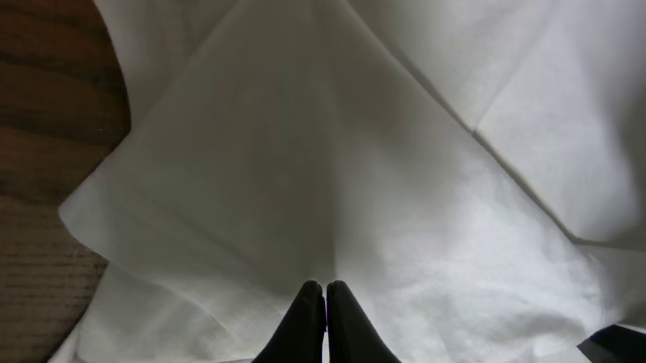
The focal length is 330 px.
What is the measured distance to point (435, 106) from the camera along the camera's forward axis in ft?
0.362

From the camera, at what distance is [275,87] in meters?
0.098

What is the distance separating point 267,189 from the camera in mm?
101

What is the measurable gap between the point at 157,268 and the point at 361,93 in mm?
82

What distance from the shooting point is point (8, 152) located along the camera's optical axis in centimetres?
8.7

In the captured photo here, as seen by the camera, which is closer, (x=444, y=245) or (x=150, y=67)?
(x=150, y=67)

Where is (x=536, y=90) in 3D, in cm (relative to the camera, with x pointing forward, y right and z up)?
(12.0, 7.8, 3.4)

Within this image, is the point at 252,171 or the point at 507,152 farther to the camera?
the point at 507,152

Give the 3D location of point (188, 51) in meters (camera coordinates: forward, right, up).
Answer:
(0.093, -0.039, 0.037)

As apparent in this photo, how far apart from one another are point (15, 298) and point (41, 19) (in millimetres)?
79

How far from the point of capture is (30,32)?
0.272ft

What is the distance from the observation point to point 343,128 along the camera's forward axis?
0.337 feet

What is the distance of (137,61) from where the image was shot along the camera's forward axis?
9.1 cm

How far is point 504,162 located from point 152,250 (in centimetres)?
12.4

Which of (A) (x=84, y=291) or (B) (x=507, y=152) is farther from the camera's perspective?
(B) (x=507, y=152)

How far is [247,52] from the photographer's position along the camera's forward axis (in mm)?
94

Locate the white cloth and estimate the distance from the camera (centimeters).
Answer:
[333,151], 10.3 centimeters

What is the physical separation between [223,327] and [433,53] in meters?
0.111
